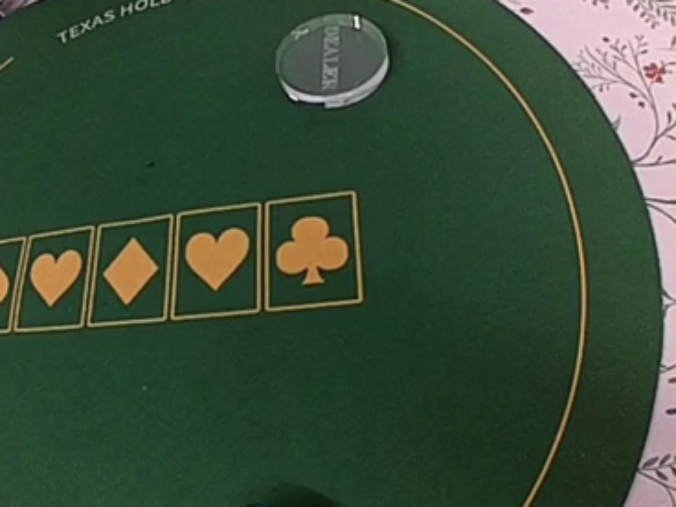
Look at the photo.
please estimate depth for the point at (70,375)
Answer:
27.5 centimetres
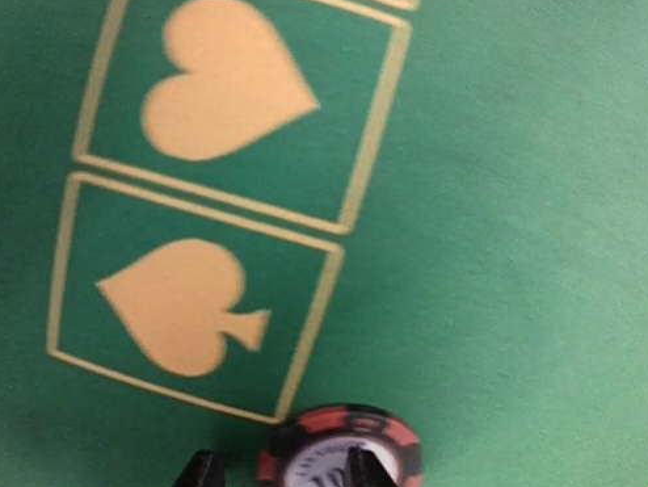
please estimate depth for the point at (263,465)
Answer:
9.4 centimetres
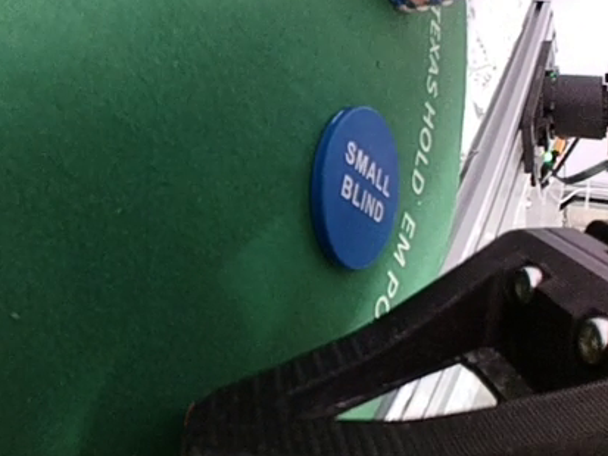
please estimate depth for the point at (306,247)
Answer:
13.2 centimetres
